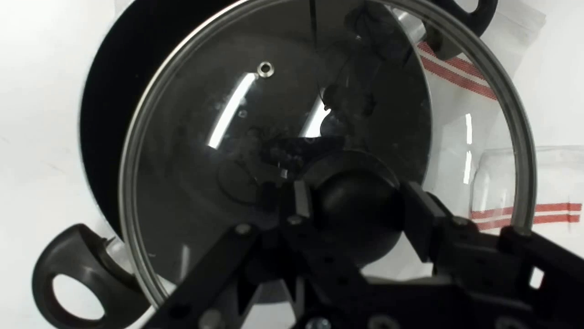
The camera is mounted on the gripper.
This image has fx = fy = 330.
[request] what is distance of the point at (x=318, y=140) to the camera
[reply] About 21.3 cm.
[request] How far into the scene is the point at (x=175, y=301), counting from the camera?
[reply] About 8.6 cm.
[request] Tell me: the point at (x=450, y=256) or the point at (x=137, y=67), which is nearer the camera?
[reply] The point at (x=450, y=256).
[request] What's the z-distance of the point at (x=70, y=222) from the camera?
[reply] About 34.4 cm.
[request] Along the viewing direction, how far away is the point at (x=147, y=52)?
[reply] About 25.7 cm.
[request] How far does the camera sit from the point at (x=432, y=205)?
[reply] About 14.1 cm.
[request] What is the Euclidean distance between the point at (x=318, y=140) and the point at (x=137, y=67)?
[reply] About 15.6 cm.
